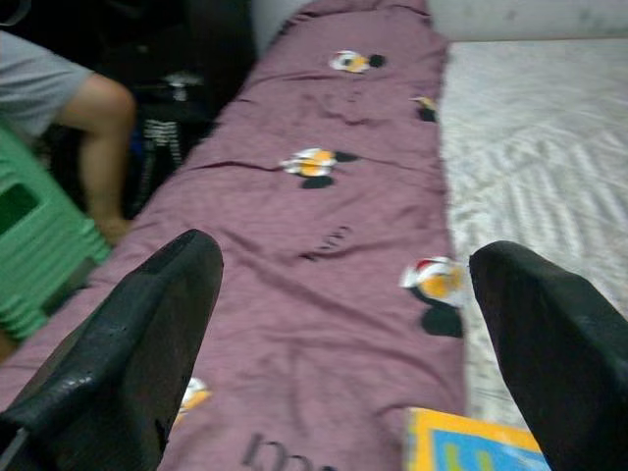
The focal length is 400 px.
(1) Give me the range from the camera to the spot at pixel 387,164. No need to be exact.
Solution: 68 centimeters.
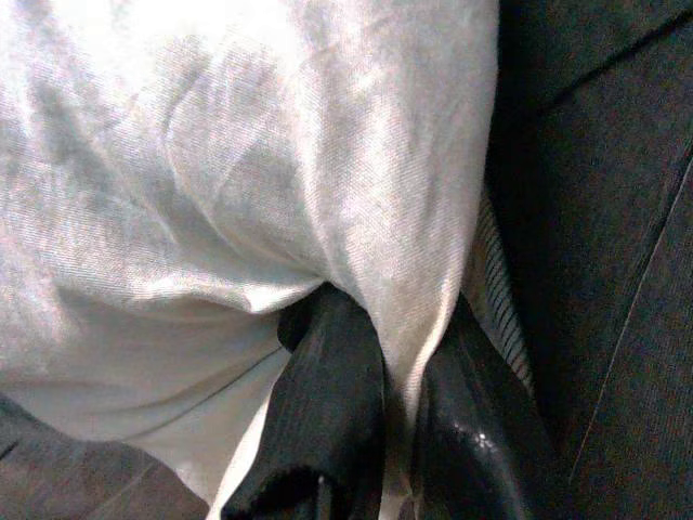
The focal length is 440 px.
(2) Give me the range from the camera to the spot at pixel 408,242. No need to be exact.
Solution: 6 centimeters.
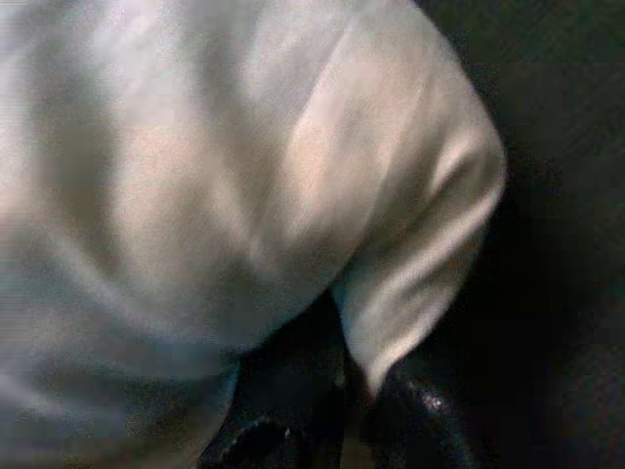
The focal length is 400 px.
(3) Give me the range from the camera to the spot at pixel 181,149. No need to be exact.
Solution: 6 centimeters.
